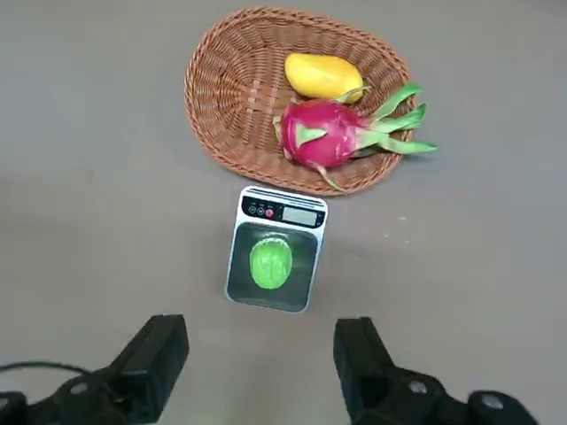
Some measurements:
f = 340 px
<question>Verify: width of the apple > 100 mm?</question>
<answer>no</answer>
